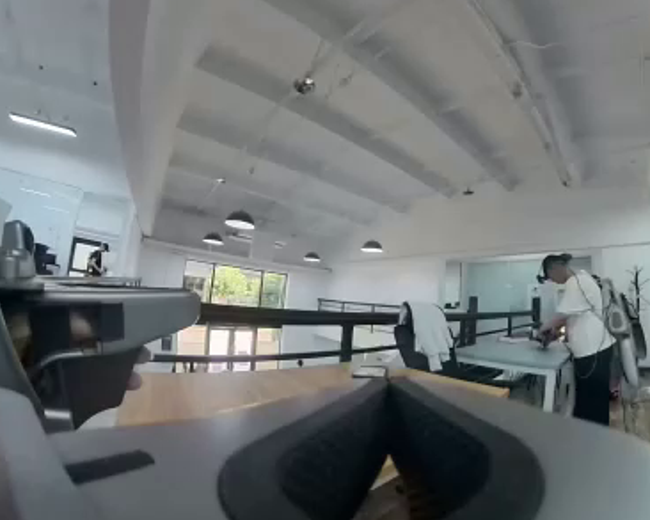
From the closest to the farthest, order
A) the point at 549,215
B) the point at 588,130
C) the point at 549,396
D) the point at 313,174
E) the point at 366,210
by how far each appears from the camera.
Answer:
the point at 549,396 < the point at 588,130 < the point at 549,215 < the point at 313,174 < the point at 366,210

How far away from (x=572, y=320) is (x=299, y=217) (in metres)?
6.376

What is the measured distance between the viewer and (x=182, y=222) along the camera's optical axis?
6.833 m

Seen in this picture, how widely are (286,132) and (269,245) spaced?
3.244 m

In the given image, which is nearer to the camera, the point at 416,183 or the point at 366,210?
the point at 416,183

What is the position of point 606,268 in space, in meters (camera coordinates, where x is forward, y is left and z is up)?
(2.779, -4.344, -0.192)

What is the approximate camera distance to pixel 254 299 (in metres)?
6.554

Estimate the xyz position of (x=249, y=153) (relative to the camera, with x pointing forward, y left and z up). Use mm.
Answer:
(4668, 1392, 1870)

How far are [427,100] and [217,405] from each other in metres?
3.557

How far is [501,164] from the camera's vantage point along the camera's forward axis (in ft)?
12.355

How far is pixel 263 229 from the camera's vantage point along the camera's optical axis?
702.0 cm

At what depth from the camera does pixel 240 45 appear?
2648 mm

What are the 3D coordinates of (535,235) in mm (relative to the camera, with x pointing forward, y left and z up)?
(3834, -3710, 431)

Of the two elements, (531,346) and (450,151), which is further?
(450,151)

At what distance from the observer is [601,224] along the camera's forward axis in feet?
9.495

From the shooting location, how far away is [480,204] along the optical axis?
15.619ft

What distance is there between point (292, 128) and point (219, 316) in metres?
3.797

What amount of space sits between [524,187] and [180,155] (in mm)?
6827

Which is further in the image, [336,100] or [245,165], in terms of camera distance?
[245,165]

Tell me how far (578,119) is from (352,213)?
5.293 meters

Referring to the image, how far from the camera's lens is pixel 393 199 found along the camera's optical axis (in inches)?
241.51

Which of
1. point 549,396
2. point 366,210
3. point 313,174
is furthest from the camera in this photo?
point 366,210

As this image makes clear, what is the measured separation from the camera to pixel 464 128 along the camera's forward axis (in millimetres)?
3215
